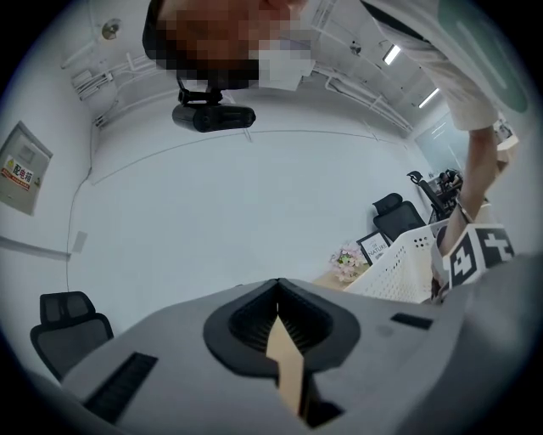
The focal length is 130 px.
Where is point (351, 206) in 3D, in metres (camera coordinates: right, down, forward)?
(0.739, -0.099, 1.086)

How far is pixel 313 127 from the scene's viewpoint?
1.360m

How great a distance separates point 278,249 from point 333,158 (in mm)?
1124

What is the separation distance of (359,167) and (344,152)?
26.3 centimetres

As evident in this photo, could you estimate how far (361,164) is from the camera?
1365 millimetres

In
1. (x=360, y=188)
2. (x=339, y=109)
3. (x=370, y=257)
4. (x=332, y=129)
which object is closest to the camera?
(x=370, y=257)

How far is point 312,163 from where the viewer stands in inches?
44.51

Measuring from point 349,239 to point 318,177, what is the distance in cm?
60.4

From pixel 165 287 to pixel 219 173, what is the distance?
32.56 inches

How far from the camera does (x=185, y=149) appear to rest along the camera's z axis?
34.23 inches

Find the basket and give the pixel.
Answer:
(407, 262)

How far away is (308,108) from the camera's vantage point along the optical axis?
153.3 cm

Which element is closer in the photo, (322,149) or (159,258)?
(159,258)

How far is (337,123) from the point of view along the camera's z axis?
1585 mm

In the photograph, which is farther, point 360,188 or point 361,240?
point 360,188

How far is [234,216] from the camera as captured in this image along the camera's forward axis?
2.652 ft

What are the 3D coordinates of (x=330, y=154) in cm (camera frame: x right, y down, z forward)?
(63.4, -68.4, 125.6)

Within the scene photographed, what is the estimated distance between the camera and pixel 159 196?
712mm
